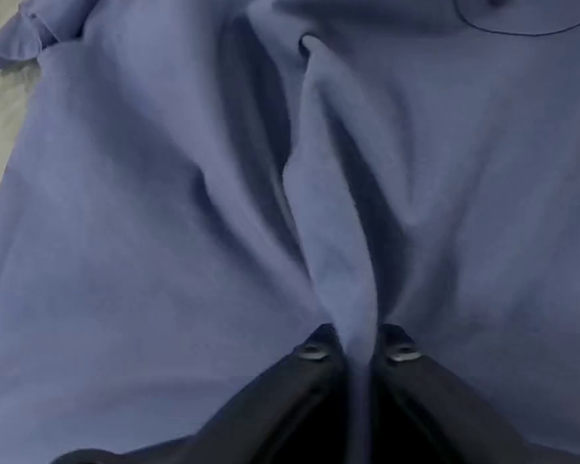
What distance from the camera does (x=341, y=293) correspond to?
0.342 ft

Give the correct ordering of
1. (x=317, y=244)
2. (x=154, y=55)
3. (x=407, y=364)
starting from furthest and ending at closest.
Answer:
1. (x=154, y=55)
2. (x=317, y=244)
3. (x=407, y=364)

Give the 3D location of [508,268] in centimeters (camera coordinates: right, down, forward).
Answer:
(7.0, 1.4, 10.9)

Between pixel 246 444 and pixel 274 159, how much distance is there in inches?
3.51

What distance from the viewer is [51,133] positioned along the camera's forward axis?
5.51 inches

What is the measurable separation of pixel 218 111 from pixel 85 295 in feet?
0.274

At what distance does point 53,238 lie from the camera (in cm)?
13.6

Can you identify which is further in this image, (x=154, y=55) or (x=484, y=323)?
(x=154, y=55)

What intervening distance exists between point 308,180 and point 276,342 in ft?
0.165

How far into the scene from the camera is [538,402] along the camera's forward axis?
0.101m

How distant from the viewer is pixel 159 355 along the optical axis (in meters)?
0.123

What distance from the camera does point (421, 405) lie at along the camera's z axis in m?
0.071

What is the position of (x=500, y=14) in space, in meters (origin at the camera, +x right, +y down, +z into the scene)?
(0.092, -0.096, 0.130)

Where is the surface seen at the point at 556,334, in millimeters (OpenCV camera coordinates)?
(86, 39, 104)

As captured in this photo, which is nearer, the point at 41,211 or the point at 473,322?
the point at 473,322

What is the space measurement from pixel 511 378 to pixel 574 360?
25mm

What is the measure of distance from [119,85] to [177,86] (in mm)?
37

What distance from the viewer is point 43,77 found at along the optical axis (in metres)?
0.150

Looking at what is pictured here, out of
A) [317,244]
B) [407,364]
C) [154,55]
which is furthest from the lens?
[154,55]

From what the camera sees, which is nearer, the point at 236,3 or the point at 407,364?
the point at 407,364

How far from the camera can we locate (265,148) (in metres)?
0.126

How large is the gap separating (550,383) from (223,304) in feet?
0.364

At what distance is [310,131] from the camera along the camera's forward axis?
10.7 cm
